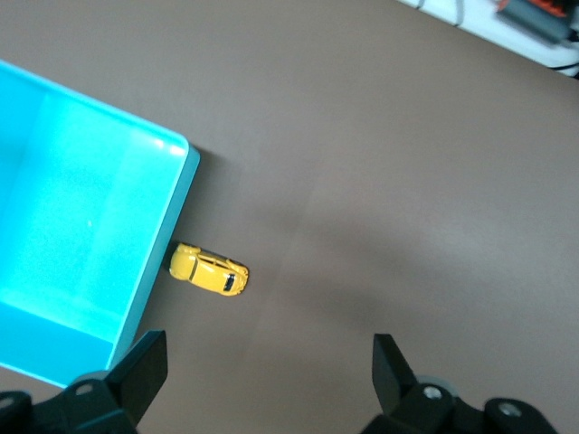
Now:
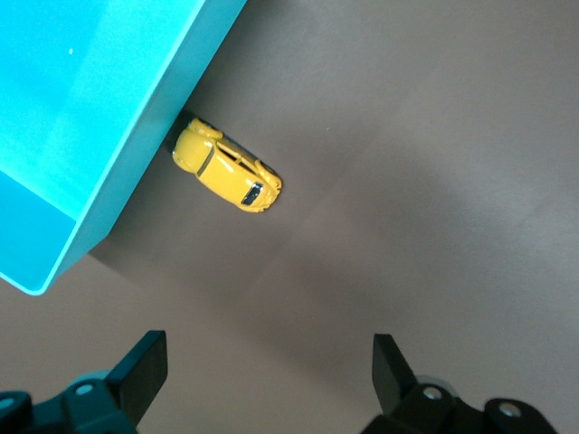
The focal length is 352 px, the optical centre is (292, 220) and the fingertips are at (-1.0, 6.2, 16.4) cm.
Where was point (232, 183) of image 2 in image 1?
[214, 279]
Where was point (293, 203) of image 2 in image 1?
[259, 282]
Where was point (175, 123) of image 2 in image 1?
[167, 250]
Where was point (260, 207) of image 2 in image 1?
[237, 290]
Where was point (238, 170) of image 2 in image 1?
[216, 269]
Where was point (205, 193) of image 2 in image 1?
[197, 291]
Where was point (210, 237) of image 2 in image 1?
[207, 322]
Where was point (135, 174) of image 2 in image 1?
[147, 291]
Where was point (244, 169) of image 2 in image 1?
[220, 267]
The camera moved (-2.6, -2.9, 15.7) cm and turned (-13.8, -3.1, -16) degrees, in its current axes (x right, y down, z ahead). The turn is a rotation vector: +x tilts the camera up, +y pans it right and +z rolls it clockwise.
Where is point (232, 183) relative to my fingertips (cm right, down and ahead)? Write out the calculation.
Same point in image 1: (214, 279)
Lens distortion: small, but the point shifts too little to triangulate reliably
Depth by eye ~ 31.1 cm
Right of the camera = (x - centre x) * depth / focal length = (232 - 292) * 31.1 / 352 = -5.3 cm
Down from the camera = (y - centre y) * depth / focal length = (183 - 220) * 31.1 / 352 = -3.3 cm
From the fingertips = (right, down, depth) - fingertips = (-5.3, -3.3, 31.1) - (-1.0, 6.2, 16.4) = (-4.3, -9.5, 14.7) cm
Would closing now pinch that exact spot? no
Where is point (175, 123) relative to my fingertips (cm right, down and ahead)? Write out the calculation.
Same point in image 1: (167, 250)
Lens distortion: small
Corrected for the turn = (167, 250) rotated by (13.8, 3.1, 16) degrees = (194, 133)
Disparity in x = 194 - 175 = 19 px
Pixels from centre = 194 - 292 = -98 px
Depth = (focal length * move right - pixels from centre * move ahead) / disparity = (352 * (-2.6) - (-98) * 15.7) / 19 = (-915.2 - (-1538.6)) / 19 = 623.4 / 19 = 32.8 cm
Right of the camera = (x - centre x) * depth / focal length = (175 - 292) * 32.8 / 352 = -10.9 cm
Down from the camera = (y - centre y) * depth / focal length = (123 - 220) * 32.8 / 352 = -9.0 cm
From the fingertips = (right, down, depth) - fingertips = (-10.9, -9.0, 32.8) - (-1.0, 6.2, 16.4) = (-9.9, -15.2, 16.4) cm
Would closing now pinch that exact spot? no
